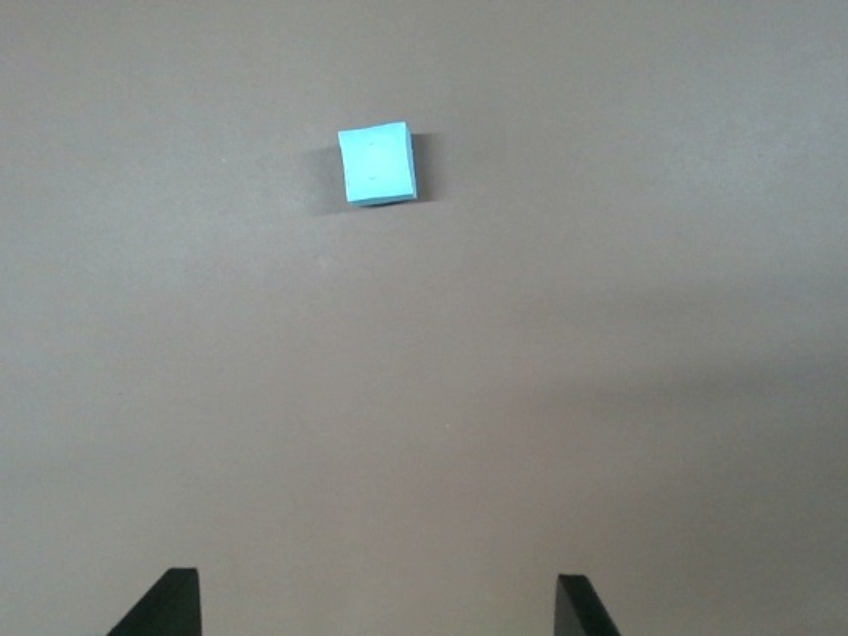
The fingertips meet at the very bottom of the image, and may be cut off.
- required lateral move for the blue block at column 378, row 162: Left
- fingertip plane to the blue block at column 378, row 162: 38.0 centimetres
